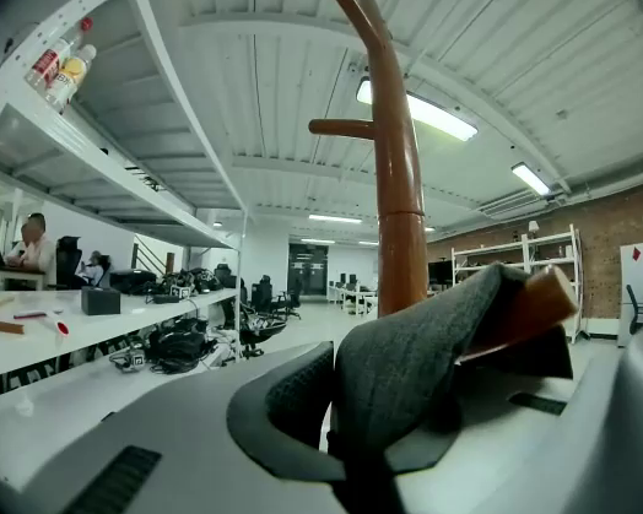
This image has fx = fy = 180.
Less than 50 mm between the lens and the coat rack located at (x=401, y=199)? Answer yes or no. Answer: No
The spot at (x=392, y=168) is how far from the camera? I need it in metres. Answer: 0.105 m
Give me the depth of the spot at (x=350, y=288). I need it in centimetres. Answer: 472.8 cm
